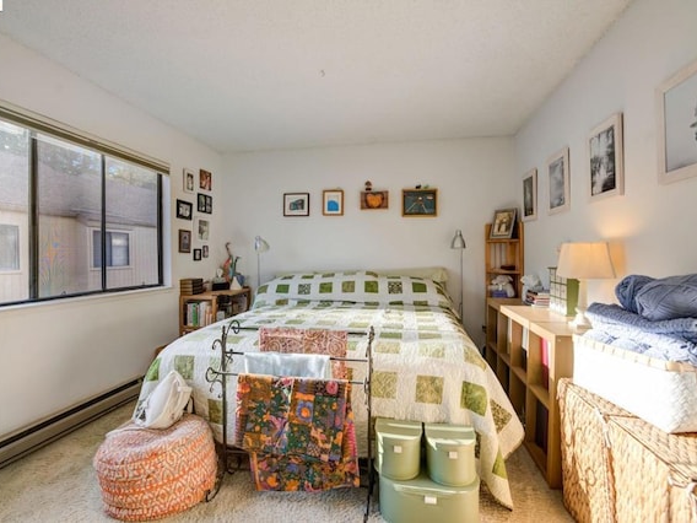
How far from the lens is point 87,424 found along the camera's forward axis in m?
2.32

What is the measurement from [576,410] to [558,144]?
6.43 ft

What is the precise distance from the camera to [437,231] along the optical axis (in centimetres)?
365

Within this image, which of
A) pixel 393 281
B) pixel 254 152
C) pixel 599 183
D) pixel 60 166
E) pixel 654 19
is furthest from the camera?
pixel 254 152

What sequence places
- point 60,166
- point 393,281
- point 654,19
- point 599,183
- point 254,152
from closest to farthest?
point 654,19, point 599,183, point 60,166, point 393,281, point 254,152

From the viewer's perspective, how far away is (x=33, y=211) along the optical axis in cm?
210

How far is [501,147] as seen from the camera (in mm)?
3542

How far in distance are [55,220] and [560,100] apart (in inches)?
149

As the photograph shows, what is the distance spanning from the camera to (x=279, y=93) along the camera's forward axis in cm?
257

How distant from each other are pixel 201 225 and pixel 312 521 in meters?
3.13

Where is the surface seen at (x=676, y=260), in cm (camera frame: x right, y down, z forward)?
(137, 0, 136)

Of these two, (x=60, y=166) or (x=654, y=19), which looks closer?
(x=654, y=19)

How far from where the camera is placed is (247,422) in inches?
63.0

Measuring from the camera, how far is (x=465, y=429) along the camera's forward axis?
1488 mm

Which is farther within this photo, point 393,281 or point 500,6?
point 393,281

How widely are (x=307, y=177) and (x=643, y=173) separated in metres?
3.07

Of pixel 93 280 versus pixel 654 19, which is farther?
pixel 93 280

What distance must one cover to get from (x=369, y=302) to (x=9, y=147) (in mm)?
2861

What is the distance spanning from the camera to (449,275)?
363 centimetres

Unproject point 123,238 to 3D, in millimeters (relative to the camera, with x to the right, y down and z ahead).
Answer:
(-1986, -199, 2821)

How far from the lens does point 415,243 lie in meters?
3.69

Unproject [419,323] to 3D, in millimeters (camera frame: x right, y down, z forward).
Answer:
(516, 455, 2371)

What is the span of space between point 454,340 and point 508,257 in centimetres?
201
